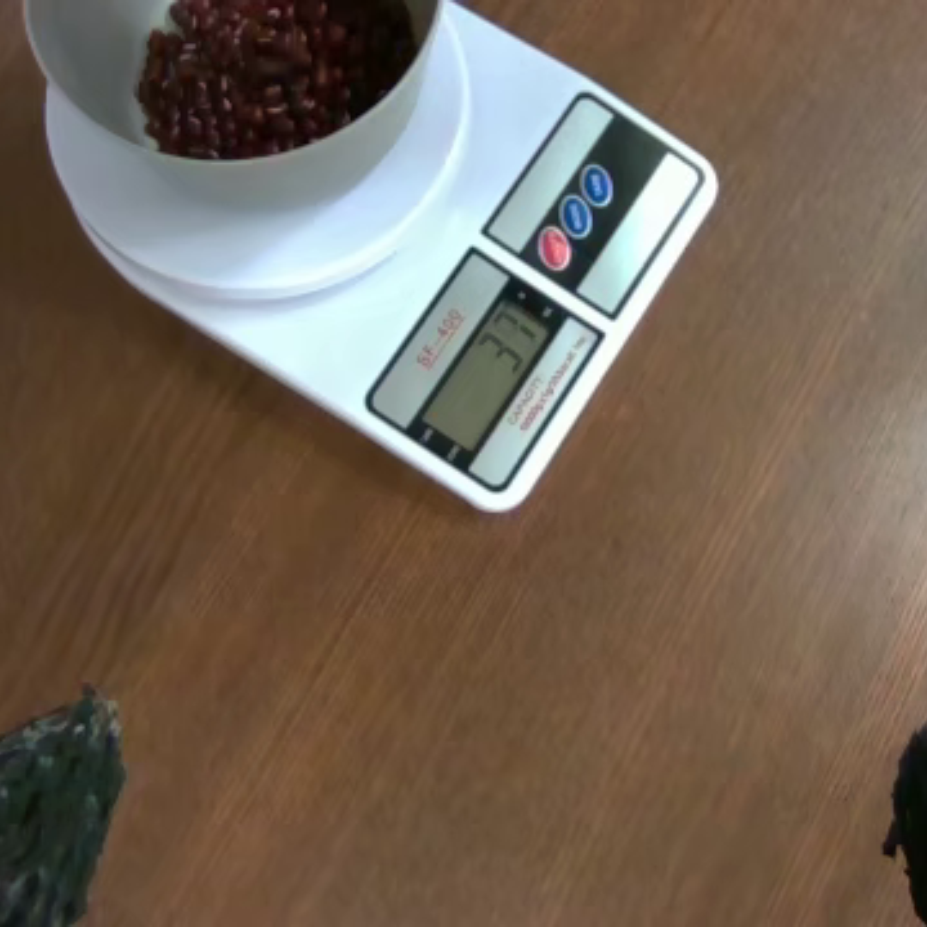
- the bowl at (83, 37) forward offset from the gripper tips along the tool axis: 21.4 centimeters
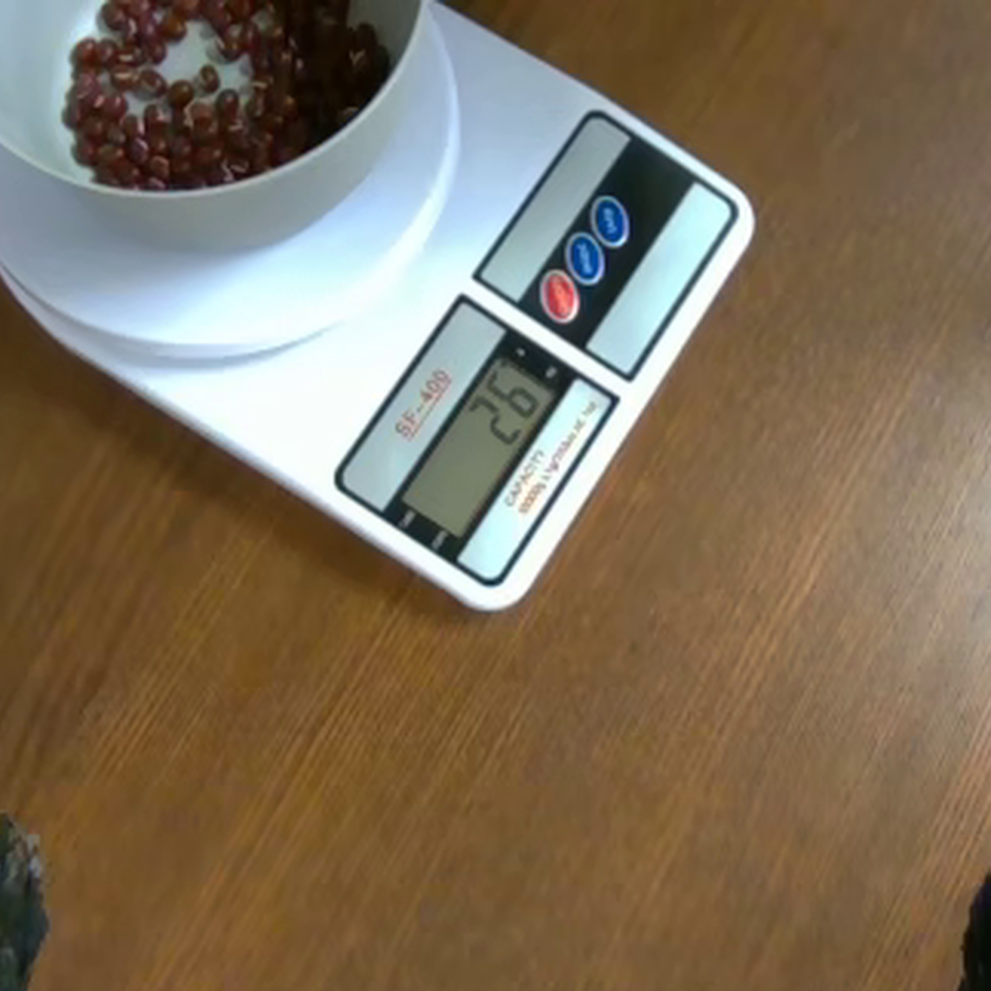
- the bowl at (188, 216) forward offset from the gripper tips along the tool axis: 18.5 centimeters
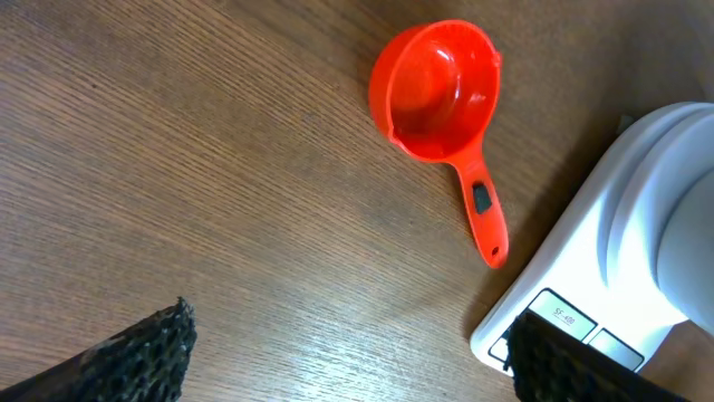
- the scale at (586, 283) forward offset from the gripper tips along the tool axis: 11.0 centimeters
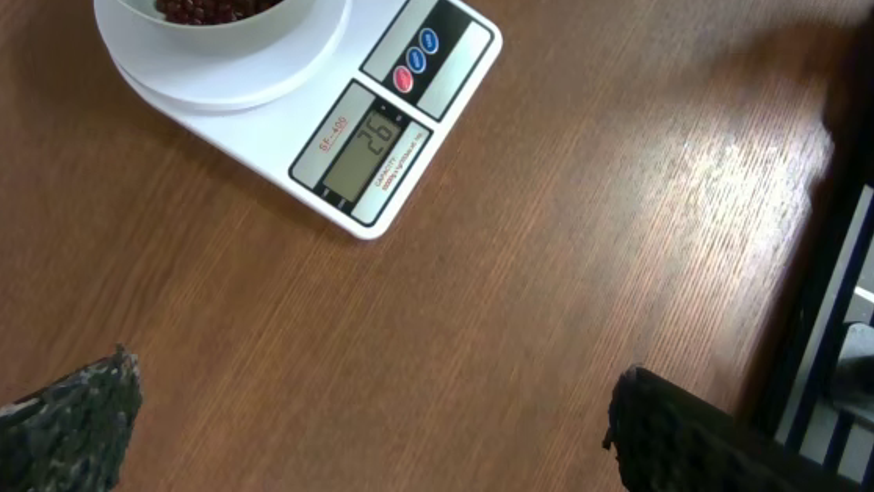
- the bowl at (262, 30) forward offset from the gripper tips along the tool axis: 19.2 centimeters
